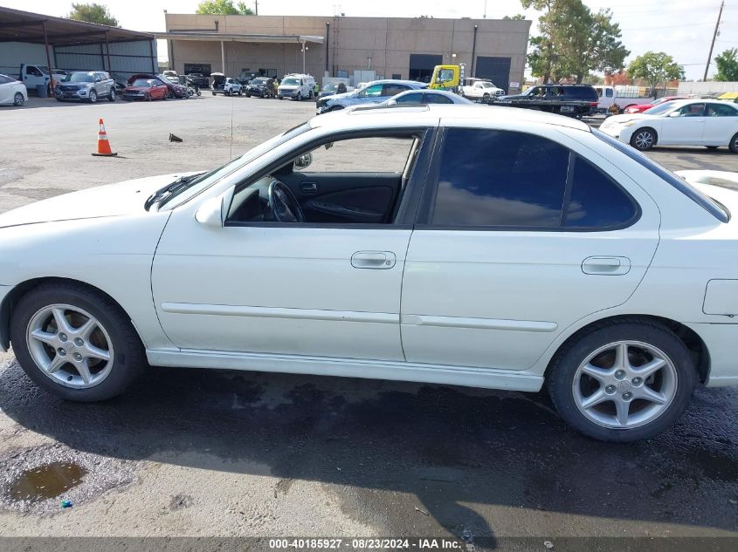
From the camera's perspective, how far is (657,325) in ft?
9.27

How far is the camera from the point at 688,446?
3072mm

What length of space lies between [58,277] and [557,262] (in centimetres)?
268

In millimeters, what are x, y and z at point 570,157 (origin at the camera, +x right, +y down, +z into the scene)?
(1039, -611, 2848)

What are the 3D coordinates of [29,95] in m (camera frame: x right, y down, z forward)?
(-21.94, -11.67, 35.72)

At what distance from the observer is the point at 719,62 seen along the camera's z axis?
2906 inches

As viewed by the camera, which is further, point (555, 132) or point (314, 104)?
point (314, 104)

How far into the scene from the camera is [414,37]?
58812mm

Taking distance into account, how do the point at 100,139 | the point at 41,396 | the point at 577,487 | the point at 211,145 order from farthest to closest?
the point at 211,145 → the point at 100,139 → the point at 41,396 → the point at 577,487

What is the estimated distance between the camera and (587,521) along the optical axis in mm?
2527

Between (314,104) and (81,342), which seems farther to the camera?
(314,104)

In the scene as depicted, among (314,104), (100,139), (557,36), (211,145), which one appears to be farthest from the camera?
(557,36)

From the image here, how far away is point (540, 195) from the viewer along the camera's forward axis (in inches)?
113

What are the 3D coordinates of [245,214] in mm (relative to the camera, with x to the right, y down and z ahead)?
(-707, -356, 3174)

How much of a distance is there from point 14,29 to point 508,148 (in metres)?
44.4

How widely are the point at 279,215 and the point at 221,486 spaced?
1.51m

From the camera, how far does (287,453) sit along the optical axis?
293cm

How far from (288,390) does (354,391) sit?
0.42m

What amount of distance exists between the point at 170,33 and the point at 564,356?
2538 inches

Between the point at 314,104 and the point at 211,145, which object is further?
the point at 314,104

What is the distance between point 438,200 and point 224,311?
130cm

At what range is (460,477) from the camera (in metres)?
2.78

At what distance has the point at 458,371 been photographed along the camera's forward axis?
302 centimetres
